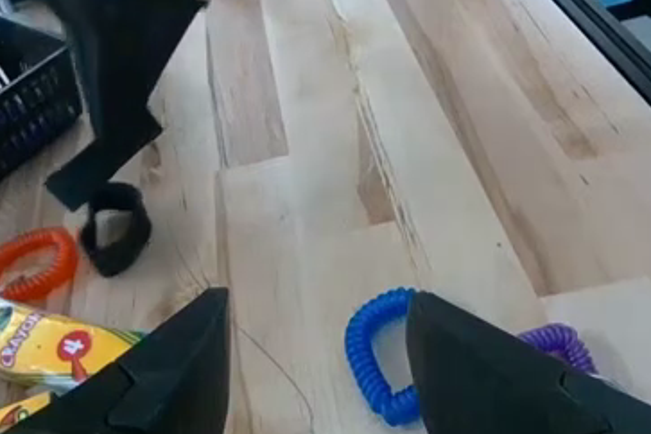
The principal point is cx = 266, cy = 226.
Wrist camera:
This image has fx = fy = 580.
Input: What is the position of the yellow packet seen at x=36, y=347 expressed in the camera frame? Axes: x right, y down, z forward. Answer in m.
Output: [-0.098, 0.052, 0.248]
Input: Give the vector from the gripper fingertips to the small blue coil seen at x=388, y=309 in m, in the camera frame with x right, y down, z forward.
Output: [0.040, 0.016, 0.130]
